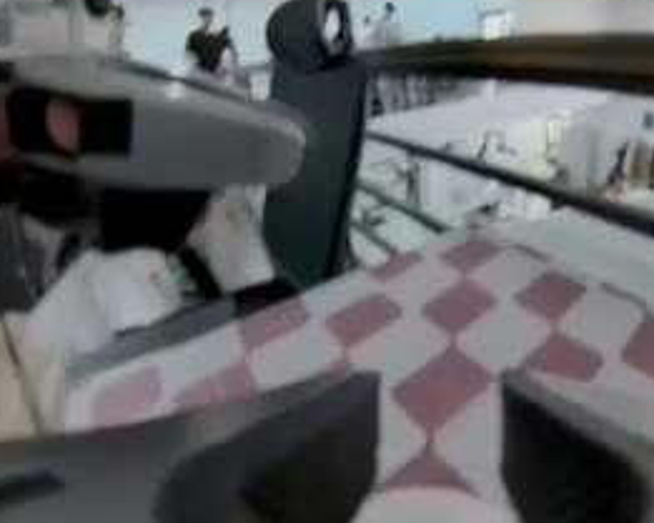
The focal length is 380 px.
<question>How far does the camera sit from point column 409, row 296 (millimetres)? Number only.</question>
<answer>467</answer>
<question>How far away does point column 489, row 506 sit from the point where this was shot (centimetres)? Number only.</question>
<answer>24.3</answer>
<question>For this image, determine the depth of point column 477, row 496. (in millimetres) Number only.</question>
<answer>254</answer>
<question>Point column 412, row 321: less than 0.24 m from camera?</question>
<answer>No.</answer>
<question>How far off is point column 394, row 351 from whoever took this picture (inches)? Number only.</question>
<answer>15.8</answer>
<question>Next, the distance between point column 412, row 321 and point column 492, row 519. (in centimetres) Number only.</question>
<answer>23.0</answer>
